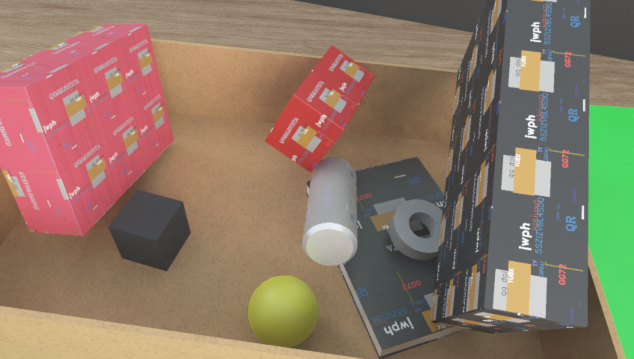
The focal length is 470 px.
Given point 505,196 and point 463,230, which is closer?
point 505,196

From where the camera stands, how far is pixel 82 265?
1.703 ft

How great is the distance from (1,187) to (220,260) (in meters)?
0.254

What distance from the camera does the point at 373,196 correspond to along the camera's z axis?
1.896 ft

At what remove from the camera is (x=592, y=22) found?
8.132 feet

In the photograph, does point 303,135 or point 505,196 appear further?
point 303,135

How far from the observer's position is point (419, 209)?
1.727 ft

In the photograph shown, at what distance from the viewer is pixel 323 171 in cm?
52.6

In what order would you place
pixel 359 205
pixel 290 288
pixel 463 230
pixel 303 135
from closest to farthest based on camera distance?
pixel 463 230, pixel 290 288, pixel 303 135, pixel 359 205

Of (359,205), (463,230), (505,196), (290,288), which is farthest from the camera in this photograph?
(359,205)

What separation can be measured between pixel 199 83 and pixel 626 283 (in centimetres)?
58.7

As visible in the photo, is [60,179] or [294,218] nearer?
[60,179]

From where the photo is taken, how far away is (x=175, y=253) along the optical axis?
1.730 ft

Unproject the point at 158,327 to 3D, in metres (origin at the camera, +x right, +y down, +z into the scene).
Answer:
(-0.158, 0.147, 0.473)

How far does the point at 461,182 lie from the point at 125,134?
37.1 centimetres

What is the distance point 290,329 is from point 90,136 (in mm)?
278

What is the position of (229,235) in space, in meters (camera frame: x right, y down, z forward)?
(-0.103, 0.065, 0.555)

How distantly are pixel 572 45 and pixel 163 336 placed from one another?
0.358 metres

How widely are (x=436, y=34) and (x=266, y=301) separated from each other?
2538mm

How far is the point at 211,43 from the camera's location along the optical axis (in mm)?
2529

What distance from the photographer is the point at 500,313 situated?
0.954 feet

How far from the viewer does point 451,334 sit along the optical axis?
47.7cm

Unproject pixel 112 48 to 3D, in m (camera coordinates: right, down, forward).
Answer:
(-0.220, -0.140, 0.509)
